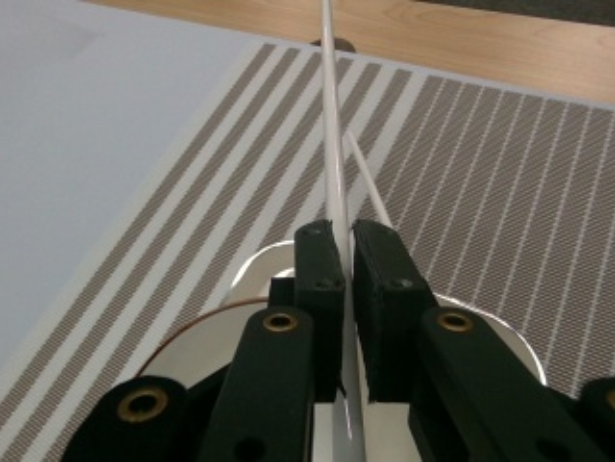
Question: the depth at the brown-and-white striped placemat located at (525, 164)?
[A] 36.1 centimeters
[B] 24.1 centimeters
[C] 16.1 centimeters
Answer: B

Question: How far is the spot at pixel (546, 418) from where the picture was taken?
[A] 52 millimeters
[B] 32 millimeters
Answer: A

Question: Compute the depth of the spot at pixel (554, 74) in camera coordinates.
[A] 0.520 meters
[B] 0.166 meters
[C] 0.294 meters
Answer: C

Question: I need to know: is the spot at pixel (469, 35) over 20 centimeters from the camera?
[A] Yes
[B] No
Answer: A

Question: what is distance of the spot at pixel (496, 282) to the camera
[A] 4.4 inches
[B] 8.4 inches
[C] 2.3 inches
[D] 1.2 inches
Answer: B

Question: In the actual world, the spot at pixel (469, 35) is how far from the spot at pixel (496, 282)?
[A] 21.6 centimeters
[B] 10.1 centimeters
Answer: A

